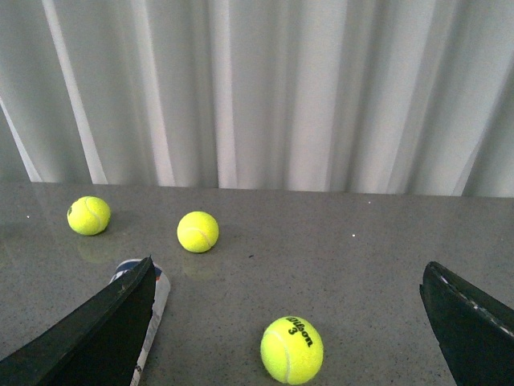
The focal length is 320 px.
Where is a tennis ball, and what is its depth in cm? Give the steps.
Location: (291, 350)
Edge pixels: (260, 350), (324, 350)
Span in pixels = 324 - 260 = 64 px
Real span ≈ 6.6 cm
Depth = focal length × real span / span in pixels = 320 × 6.6 / 64 = 33.0 cm
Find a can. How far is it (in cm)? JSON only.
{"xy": [162, 291], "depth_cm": 44.1}
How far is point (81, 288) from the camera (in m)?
0.464
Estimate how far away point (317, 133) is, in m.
0.671
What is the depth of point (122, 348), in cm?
8.2
